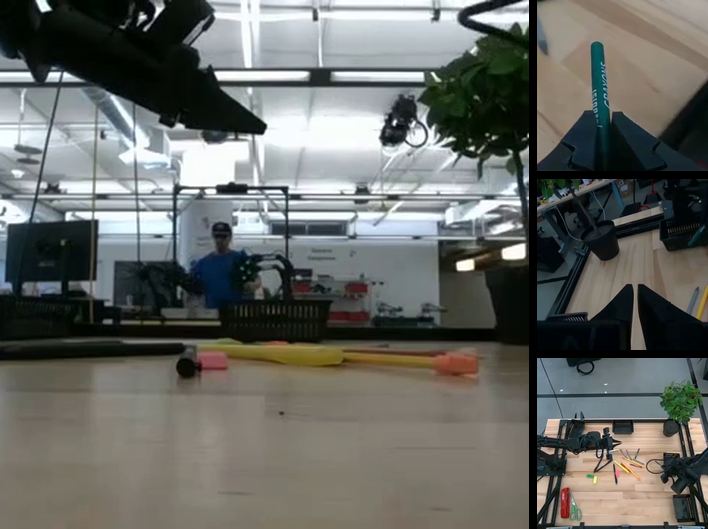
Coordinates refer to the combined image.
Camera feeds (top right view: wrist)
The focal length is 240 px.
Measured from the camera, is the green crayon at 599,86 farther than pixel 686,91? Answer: no
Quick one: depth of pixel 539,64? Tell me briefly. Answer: Pixel 539,64 is at a depth of 218 millimeters.
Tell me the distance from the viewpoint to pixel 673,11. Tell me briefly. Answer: Pixel 673,11 has a depth from the camera of 261 millimeters.
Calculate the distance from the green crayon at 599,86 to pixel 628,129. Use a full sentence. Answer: Measured point to point, the green crayon at 599,86 and pixel 628,129 are 37 millimeters apart.
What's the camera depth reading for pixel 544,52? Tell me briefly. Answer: The distance from the camera to pixel 544,52 is 222 millimeters.
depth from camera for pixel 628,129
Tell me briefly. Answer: From the lens, pixel 628,129 is about 88 millimeters away.
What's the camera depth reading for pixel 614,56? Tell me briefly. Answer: The depth at pixel 614,56 is 230 millimeters.
